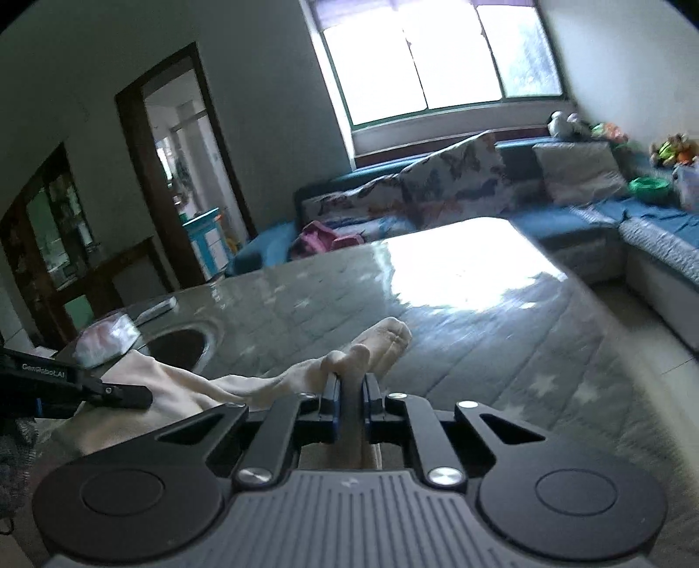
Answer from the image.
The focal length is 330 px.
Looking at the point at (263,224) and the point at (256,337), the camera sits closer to the point at (256,337).
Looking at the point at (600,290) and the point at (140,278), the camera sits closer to the point at (600,290).
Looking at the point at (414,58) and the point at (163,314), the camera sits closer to the point at (163,314).
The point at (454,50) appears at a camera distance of 2.02m.
